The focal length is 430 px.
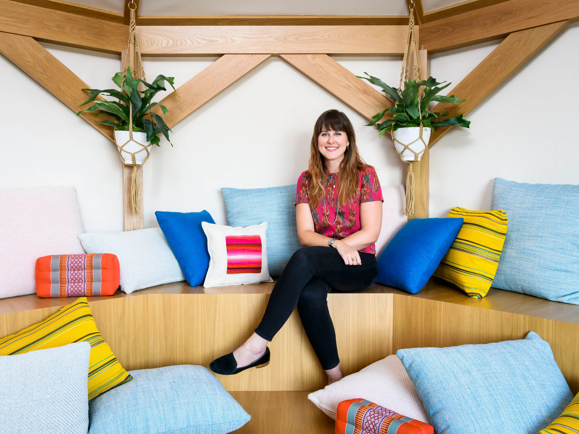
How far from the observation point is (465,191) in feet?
9.15

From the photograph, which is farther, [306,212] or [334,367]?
[306,212]

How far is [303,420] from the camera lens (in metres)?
1.88

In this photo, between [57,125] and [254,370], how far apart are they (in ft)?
6.20

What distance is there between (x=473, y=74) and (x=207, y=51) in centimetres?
168

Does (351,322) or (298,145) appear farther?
(298,145)

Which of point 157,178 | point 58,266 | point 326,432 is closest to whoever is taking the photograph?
point 326,432

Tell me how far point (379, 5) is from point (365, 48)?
10.7 inches

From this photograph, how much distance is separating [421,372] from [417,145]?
1501 millimetres

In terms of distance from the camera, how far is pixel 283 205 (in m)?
2.75

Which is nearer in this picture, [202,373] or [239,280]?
[202,373]

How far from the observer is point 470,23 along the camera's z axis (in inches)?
105

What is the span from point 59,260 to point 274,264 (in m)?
1.18

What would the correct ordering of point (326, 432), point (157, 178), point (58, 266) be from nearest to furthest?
point (326, 432)
point (58, 266)
point (157, 178)

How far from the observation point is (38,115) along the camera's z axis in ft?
8.38

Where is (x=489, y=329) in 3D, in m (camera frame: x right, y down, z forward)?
(0.86, 0.49, 1.88)

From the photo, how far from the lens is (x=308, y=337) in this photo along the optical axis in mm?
2048

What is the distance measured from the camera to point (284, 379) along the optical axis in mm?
2191

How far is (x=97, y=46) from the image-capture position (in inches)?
106

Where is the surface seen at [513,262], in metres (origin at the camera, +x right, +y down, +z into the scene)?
(1.14, 0.23, 2.23)

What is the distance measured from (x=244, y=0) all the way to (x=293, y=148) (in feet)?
3.25

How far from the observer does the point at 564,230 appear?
2110 millimetres

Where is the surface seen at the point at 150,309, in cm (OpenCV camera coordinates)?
(-70, 46, 215)
